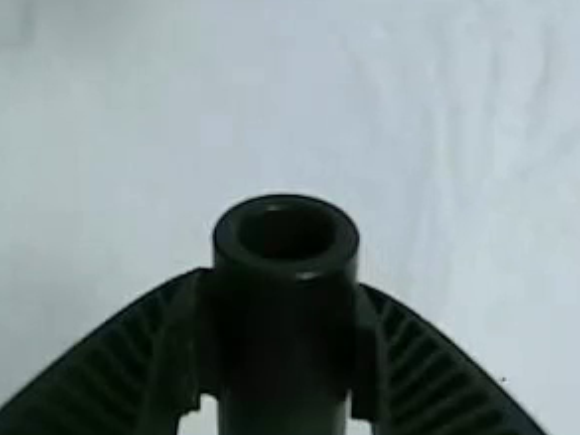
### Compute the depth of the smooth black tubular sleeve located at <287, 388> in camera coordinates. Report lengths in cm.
13.4 cm

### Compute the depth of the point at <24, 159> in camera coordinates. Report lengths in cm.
21.2 cm

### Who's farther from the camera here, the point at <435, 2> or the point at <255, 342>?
the point at <435, 2>

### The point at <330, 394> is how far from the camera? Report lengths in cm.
13.7 cm

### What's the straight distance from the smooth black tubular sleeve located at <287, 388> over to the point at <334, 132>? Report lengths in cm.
8.9 cm

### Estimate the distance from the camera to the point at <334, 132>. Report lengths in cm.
21.0 cm

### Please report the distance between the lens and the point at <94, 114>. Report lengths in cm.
20.9 cm

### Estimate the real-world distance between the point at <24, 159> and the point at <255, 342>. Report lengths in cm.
10.5 cm

